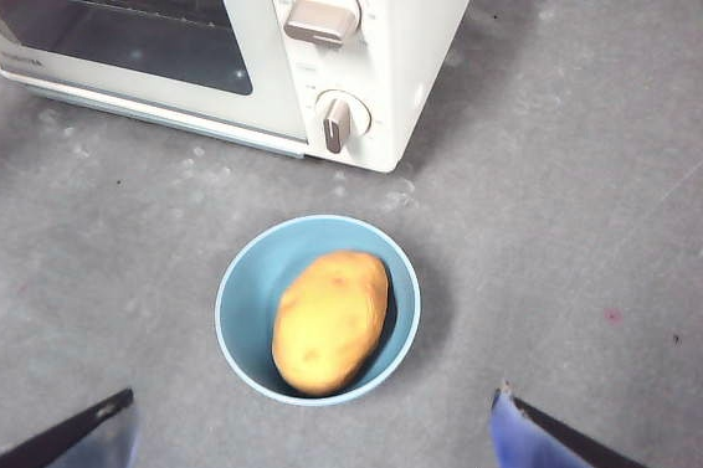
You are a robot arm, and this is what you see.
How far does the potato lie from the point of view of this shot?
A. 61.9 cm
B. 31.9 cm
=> B
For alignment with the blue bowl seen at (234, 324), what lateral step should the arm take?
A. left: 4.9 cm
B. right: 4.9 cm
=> A
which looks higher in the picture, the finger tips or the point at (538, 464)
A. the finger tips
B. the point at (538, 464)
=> A
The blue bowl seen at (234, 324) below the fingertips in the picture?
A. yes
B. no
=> B
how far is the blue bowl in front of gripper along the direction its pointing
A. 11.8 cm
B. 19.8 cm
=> B
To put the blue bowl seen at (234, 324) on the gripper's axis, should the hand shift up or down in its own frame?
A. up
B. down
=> B
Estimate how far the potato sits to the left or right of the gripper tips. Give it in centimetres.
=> right: 0.9 cm
